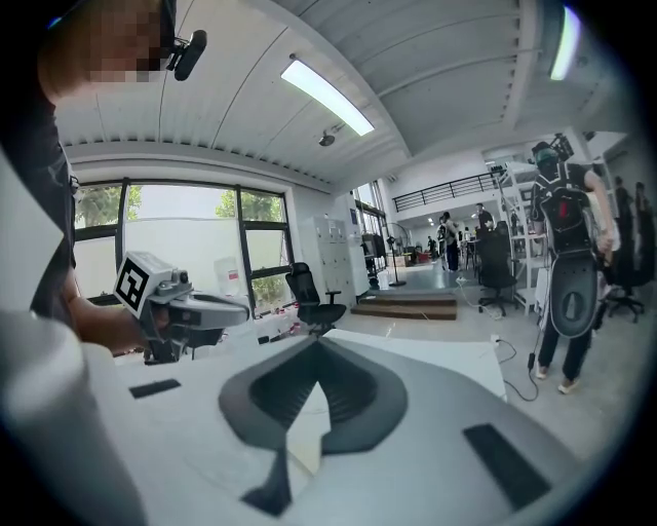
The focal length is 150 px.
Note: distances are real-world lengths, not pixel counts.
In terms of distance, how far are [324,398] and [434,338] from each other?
184.4cm

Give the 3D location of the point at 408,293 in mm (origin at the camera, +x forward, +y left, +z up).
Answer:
(2640, -1652, -589)

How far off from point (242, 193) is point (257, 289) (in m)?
1.650

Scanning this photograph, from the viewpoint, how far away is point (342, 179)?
3239mm

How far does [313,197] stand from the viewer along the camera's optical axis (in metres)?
3.125

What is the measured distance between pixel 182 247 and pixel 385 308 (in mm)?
3316

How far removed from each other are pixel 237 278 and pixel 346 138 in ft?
8.170

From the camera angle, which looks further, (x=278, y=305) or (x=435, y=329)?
(x=278, y=305)

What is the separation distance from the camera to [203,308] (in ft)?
0.543

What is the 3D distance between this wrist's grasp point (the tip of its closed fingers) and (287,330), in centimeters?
235.6

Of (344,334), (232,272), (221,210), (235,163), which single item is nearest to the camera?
(344,334)

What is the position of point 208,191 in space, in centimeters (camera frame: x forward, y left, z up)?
(196.6, 172.2, 109.3)

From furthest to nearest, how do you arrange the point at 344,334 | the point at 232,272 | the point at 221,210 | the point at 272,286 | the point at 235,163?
the point at 272,286, the point at 221,210, the point at 235,163, the point at 232,272, the point at 344,334

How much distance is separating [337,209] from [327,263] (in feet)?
5.713

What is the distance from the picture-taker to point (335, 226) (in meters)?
2.827

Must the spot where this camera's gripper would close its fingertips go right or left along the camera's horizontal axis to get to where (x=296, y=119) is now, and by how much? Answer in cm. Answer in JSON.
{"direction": "left", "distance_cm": 28.6}

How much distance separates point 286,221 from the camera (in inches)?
114.22

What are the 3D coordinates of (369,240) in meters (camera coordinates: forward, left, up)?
(4.249, -1.391, 0.601)

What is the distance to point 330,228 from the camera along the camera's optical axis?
2716 millimetres

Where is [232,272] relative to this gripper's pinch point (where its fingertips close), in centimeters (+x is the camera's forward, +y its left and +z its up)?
(152.0, 99.3, -7.0)

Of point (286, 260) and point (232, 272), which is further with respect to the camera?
point (286, 260)

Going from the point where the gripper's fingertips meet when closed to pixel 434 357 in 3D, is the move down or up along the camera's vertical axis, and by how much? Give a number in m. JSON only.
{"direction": "down", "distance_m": 0.256}

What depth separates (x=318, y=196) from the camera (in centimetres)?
324.6

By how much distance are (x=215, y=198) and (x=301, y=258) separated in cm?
174.9

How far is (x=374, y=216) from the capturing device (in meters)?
5.031

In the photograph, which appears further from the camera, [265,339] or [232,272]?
[265,339]

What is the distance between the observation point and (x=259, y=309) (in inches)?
93.96
